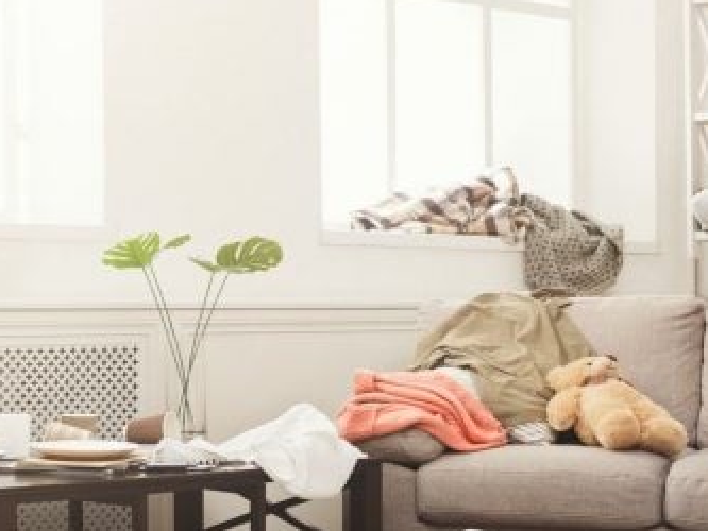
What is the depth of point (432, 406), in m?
4.09
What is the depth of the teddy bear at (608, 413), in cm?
413.7
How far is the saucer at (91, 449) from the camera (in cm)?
356.2
